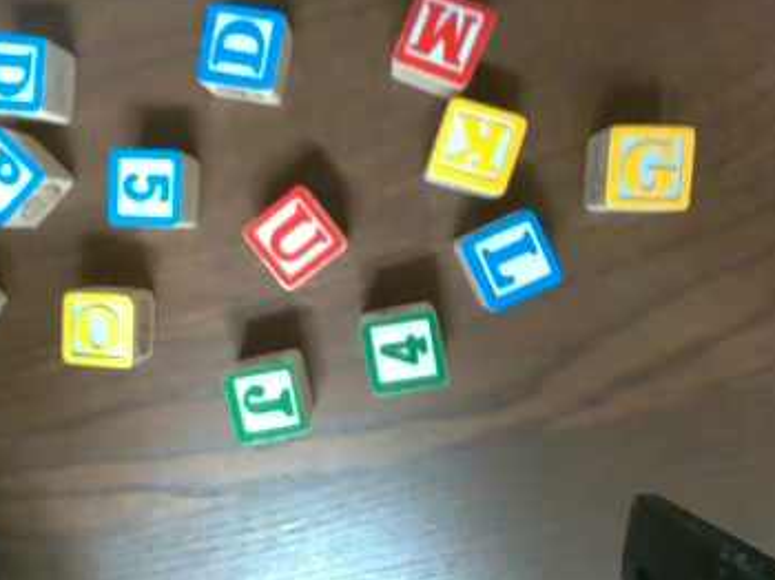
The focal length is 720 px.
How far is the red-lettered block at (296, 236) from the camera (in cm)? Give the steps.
Actual span ≈ 3.1 cm
Opposite edges: (265, 262), (327, 212)
Apparent span = √((327 - 265)² + (262 - 212)²) = 80 px
Distance from the camera = focal length × actual span / apparent span = 720 × 3.1 / 80 = 27.9 cm
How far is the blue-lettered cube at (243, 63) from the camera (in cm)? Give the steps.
Actual span ≈ 3.4 cm
Opposite edges: (238, 97), (252, 8)
Apparent span = √((252 - 238)² + (97 - 8)²) = 90 px
Distance from the camera = focal length × actual span / apparent span = 720 × 3.4 / 90 = 27.2 cm
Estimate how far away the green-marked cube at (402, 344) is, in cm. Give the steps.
Actual span ≈ 3.3 cm
Opposite edges: (396, 307), (411, 390)
Apparent span = √((411 - 396)² + (390 - 307)²) = 84 px
Distance from the camera = focal length × actual span / apparent span = 720 × 3.3 / 84 = 28.3 cm
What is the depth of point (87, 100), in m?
0.318
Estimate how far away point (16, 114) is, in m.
0.296
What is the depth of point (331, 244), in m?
0.281
